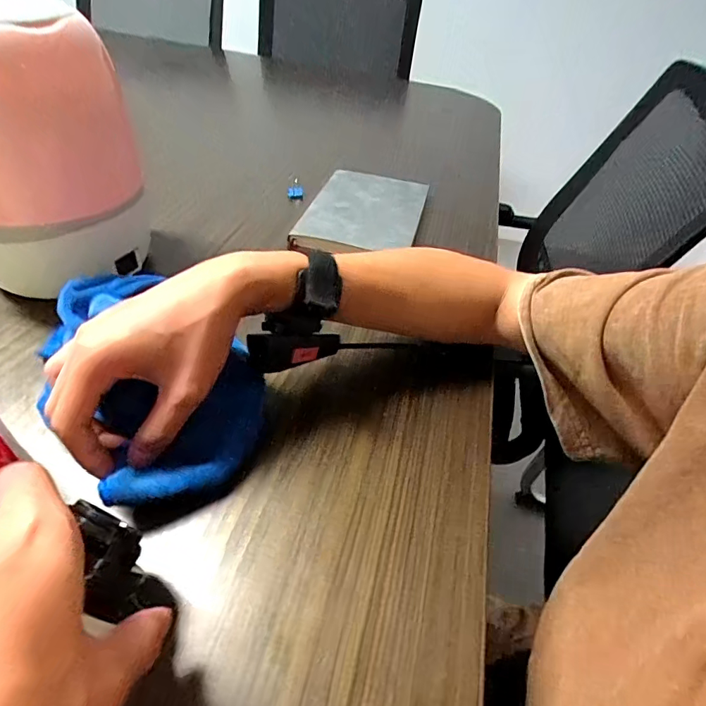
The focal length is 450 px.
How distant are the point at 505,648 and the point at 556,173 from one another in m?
0.859

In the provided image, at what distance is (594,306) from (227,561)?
280 mm

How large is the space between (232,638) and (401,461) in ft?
0.504

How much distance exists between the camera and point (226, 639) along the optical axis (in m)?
0.246

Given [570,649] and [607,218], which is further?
[607,218]

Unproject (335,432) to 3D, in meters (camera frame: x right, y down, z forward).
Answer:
(-0.014, 0.061, 0.347)

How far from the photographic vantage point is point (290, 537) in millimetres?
289

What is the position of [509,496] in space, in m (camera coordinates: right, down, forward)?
(0.423, 0.387, 1.220)

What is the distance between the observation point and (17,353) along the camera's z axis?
1.227 feet

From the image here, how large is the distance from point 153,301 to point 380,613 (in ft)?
0.768

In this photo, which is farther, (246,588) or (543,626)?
(543,626)

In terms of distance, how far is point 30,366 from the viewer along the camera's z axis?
363 millimetres

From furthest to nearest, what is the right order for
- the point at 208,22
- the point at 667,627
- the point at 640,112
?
the point at 208,22
the point at 640,112
the point at 667,627

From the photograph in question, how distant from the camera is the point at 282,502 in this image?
1.006 feet

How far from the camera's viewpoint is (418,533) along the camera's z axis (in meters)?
0.301

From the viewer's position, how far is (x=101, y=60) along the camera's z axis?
36.9cm

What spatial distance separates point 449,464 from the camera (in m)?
0.340

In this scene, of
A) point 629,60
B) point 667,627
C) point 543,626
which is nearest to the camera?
point 667,627

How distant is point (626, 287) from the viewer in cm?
28.5

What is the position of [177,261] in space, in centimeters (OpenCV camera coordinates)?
(-21.5, -11.2, 55.4)

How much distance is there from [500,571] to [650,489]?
1.052 meters

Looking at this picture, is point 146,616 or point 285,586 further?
point 285,586

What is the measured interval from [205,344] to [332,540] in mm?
148
